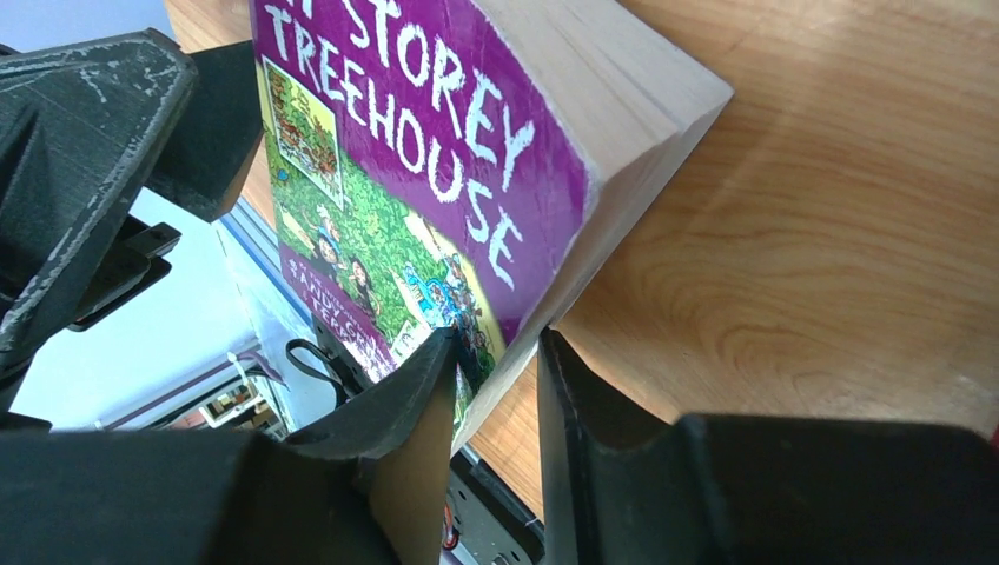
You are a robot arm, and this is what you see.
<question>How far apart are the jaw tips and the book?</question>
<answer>roughly 2.9 inches</answer>
